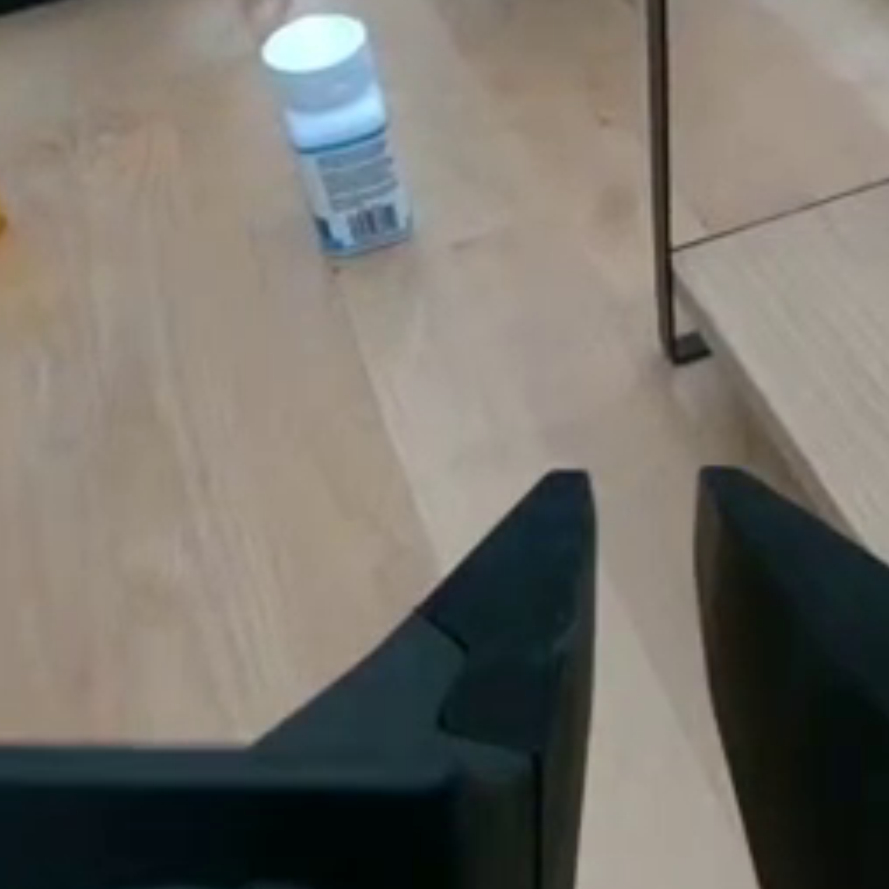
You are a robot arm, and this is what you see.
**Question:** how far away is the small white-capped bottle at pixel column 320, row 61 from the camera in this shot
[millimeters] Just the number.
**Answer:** 402

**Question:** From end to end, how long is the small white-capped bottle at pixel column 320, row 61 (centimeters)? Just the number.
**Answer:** 9.0

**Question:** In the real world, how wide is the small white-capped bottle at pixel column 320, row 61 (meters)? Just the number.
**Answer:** 0.036

